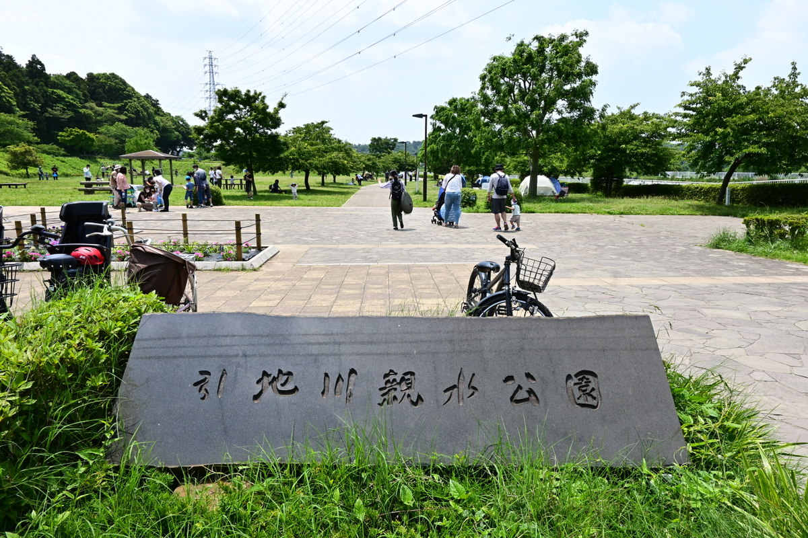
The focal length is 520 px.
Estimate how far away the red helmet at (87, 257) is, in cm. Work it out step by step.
Opposite edges: (70, 255), (104, 257)
Actual span ≈ 29.3 cm
Span in the image = √((104 - 70)² + (257 - 255)²) = 34 px
Depth = focal length · actual span / span in the image = 520 · 29.3 / 34 = 448.1 cm
